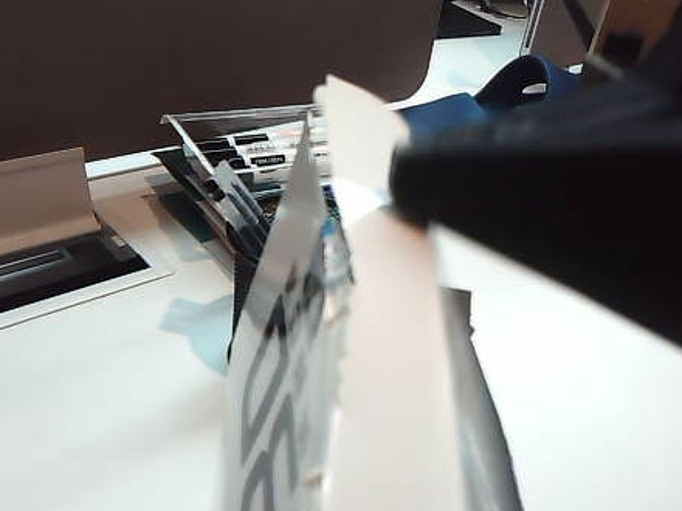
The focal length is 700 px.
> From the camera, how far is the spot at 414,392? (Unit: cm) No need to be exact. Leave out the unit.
10
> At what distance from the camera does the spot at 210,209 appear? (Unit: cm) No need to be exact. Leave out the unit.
54
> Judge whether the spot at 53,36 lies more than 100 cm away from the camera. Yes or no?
No.
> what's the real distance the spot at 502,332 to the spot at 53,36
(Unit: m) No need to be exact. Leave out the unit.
0.39
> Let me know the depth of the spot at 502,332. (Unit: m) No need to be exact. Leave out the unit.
0.51
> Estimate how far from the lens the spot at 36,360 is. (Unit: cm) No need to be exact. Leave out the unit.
44
